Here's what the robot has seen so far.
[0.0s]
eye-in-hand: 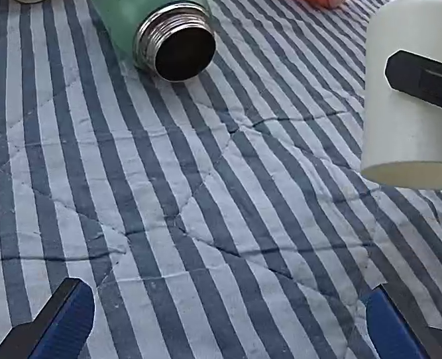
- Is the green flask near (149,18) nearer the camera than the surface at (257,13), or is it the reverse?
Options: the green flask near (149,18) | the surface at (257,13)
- the green flask near (149,18)
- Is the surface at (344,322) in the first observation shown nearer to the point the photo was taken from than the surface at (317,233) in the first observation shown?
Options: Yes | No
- Yes
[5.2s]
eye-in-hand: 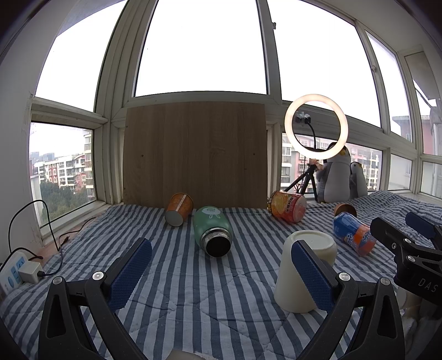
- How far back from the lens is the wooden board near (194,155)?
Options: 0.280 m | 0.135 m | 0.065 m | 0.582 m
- 0.582 m
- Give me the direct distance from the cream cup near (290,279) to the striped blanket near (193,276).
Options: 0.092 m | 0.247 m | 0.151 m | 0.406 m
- 0.151 m
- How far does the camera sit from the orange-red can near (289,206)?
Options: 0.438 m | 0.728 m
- 0.438 m
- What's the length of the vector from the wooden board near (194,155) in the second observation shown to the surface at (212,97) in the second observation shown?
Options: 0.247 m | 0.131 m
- 0.247 m
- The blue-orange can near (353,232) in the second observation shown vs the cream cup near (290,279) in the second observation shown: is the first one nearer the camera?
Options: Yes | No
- No
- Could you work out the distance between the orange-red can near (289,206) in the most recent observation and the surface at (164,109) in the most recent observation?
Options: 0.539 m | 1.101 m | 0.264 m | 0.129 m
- 0.539 m
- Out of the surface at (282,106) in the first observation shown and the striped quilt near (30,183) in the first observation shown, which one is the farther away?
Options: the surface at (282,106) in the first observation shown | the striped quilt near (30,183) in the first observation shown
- the surface at (282,106) in the first observation shown
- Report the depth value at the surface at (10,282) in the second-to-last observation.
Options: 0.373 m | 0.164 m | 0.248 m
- 0.164 m
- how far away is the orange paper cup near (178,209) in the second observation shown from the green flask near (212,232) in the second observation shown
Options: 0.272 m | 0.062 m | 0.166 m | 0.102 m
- 0.166 m
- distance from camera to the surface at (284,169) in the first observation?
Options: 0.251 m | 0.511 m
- 0.251 m
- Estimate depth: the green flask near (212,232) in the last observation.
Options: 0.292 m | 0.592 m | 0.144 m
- 0.292 m
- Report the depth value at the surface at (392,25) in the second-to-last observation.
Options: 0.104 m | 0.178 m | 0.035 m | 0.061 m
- 0.178 m
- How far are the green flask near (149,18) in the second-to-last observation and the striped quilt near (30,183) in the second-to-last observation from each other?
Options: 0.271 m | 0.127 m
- 0.127 m
